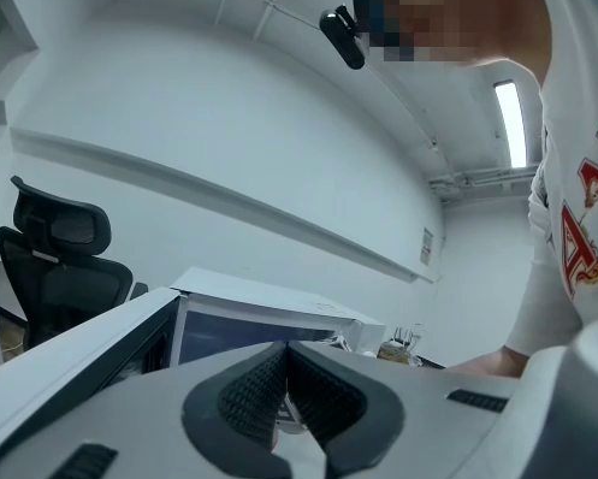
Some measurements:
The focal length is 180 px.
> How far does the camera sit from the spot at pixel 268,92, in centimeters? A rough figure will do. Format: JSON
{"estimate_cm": 132}
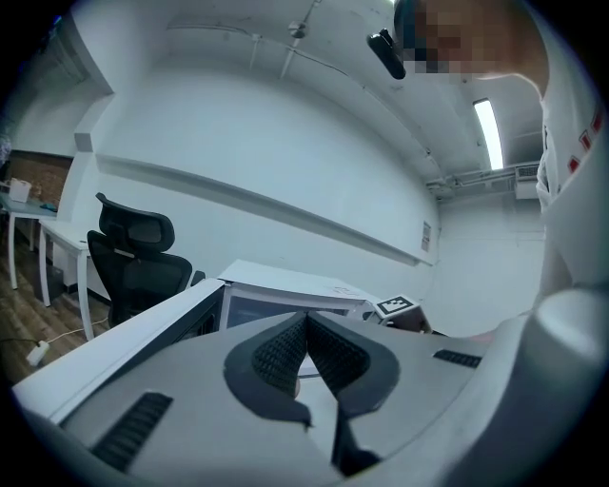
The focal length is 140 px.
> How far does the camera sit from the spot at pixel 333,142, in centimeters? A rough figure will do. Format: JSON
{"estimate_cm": 145}
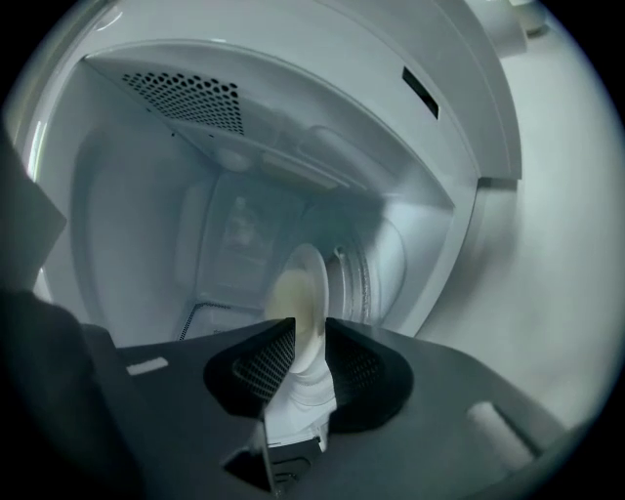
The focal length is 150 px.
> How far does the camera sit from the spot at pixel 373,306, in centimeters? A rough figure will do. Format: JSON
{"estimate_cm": 10}
